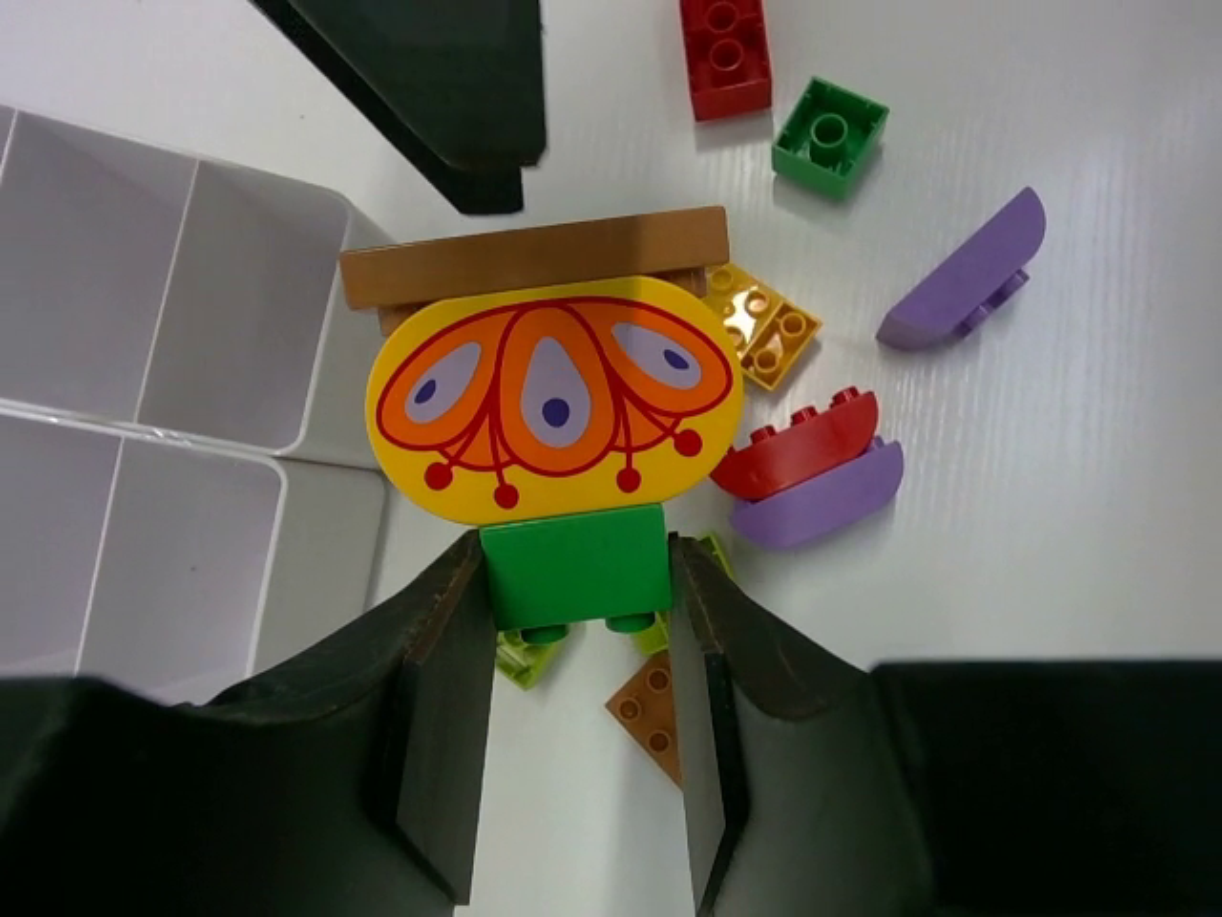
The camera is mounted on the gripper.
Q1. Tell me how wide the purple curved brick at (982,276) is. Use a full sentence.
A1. Width-wise, the purple curved brick at (982,276) comes in at 2.4 centimeters.

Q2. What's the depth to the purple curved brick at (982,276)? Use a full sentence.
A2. Measured from the camera, the purple curved brick at (982,276) is 25.2 centimeters away.

